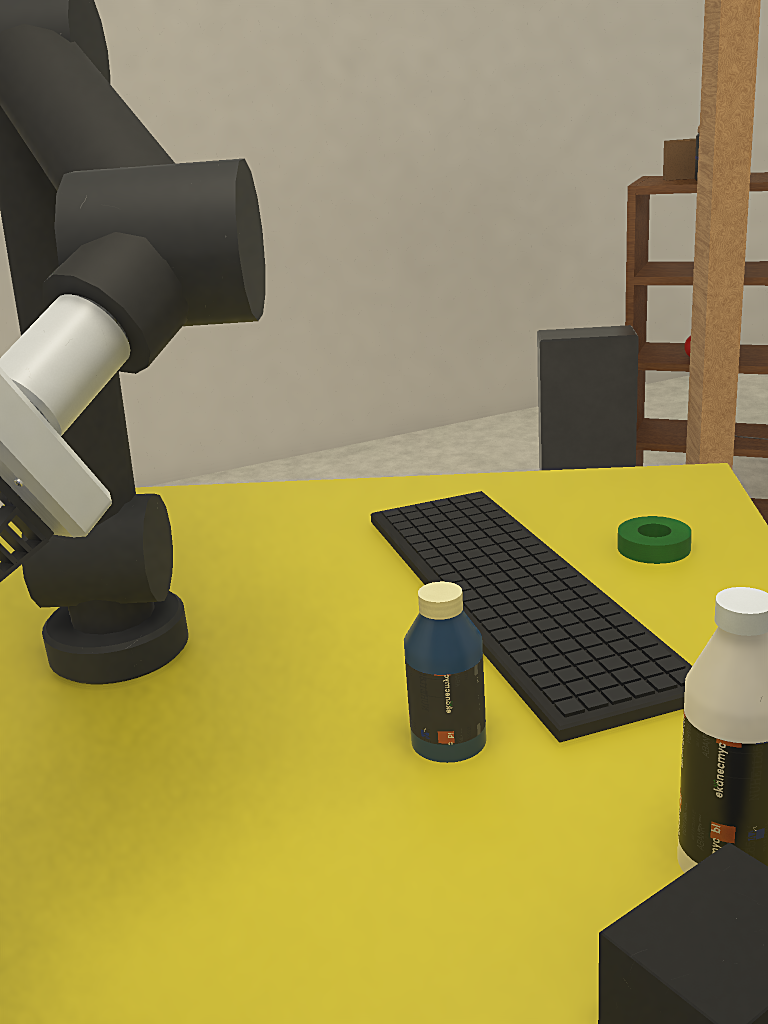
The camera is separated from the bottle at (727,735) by 55.5 cm.
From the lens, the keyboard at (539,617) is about 87.2 cm away.
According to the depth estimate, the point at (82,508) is 54.4 cm from the camera.
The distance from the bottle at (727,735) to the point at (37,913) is 41.3 cm.
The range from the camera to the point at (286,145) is 342.2 cm.
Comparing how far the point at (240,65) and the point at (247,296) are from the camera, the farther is the point at (240,65).
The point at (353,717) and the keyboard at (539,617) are 18.7 cm apart.
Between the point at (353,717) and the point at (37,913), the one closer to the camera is the point at (37,913).
